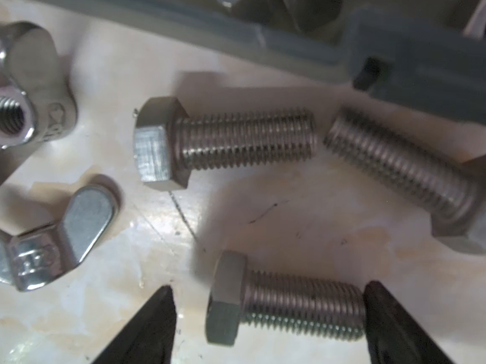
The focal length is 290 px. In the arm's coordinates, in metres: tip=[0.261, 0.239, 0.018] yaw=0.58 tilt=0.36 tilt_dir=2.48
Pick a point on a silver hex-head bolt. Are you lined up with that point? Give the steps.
Silver hex-head bolt: at (283, 307)
Spot straight below the gripper: (274, 305)
Error right in the image ≈ 0.003 m
Error up in the image ≈ 0.003 m
Image right, in the arm's axes = (cos(yaw), sin(yaw)) = (cos(0.58), sin(0.58)) = (0.836, 0.548)
Image up, in the arm's axes = (-sin(yaw), cos(yaw)) = (-0.548, 0.836)
Move = error right · image right + error up · image up = 0.003 · (0.836, 0.548) + 0.003 · (-0.548, 0.836) = (0.001, 0.004) m
Target = tip + move = (0.261, 0.239) + (0.001, 0.004) = (0.262, 0.243) m
Length of the move = √(0.001² + 0.004²) = 0.004 m
Lined up (within 0.02 m)? 0.004 < 0.02, so yes
